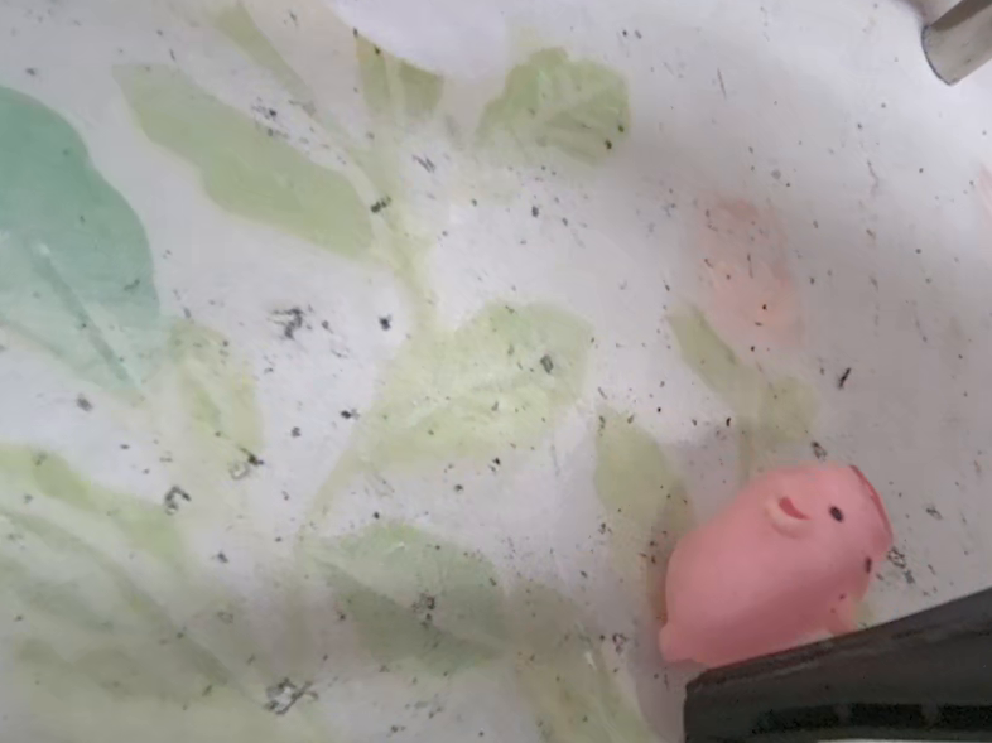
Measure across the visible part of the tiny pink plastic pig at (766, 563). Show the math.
Actual size ≈ 4.5 cm
Edge pixels: (666, 592), (890, 528)
Apparent size = √((890 - 666)² + (592 - 528)²) = 233 px
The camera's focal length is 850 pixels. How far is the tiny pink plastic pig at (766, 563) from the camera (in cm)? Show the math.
Depth = focal length × actual size / apparent size = 850 × 4.5 / 233 = 16.4 cm
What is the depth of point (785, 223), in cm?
24.5
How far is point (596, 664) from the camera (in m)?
0.165
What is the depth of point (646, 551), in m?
0.180
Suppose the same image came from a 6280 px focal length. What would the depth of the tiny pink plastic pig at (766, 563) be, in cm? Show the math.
Depth = focal length × actual size / apparent size = 6280 × 4.5 / 233 = 121.3 cm
